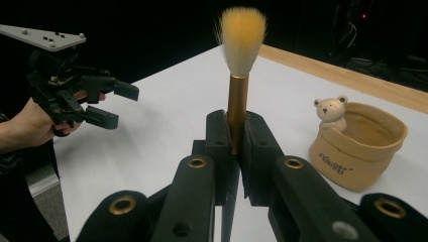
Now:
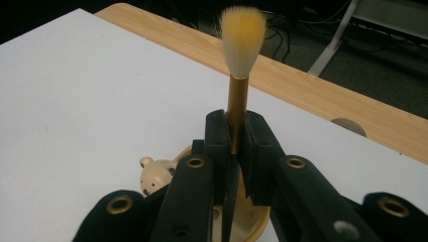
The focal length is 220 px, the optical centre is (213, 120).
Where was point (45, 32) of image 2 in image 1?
[206, 56]
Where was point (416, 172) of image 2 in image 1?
out of view
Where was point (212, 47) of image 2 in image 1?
[327, 70]
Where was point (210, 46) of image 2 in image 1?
[325, 69]
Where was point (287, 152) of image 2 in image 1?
[405, 138]
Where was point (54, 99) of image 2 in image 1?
[218, 91]
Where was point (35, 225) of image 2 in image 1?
hidden
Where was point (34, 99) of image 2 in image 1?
[206, 90]
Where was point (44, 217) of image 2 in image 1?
hidden
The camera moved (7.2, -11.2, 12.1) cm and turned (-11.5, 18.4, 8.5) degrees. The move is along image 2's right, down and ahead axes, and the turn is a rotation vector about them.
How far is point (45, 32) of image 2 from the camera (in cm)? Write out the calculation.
Same point in image 1: (206, 56)
Lens distortion: small
With the camera's turn undone = (206, 56) rotated by (11.5, -18.4, -8.5) degrees = (113, 5)
Disparity in x = 113 - 45 = 68 px
Pixels from centre = 113 - 213 = -100 px
Depth = (focal length * move right - pixels from centre * move ahead) / disparity = (220 * 7.2 - (-100) * 12.1) / 68 = (1584 - (-1210)) / 68 = 2794 / 68 = 41.1 cm
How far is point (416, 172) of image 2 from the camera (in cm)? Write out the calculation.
Same point in image 1: out of view, so can't triangulate
Depth ~ 23.3 cm
